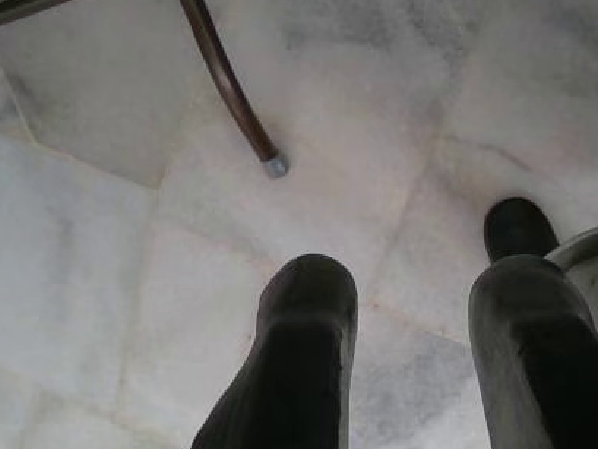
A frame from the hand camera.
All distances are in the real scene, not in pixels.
The Euclidean distance from the spot at (389, 394) to the spot at (212, 244) measures 24.6 centimeters.
The distance from the spot at (262, 253) to the spot at (76, 91) is 26.7 centimeters.
The distance separating the spot at (78, 221) and the spot at (411, 250) is roughly 37.0 centimeters.
Of the spot at (411, 250) and the spot at (78, 221), the lower depth value goes to the spot at (411, 250).
The photo places the spot at (129, 202) at a depth of 68.0 centimeters.
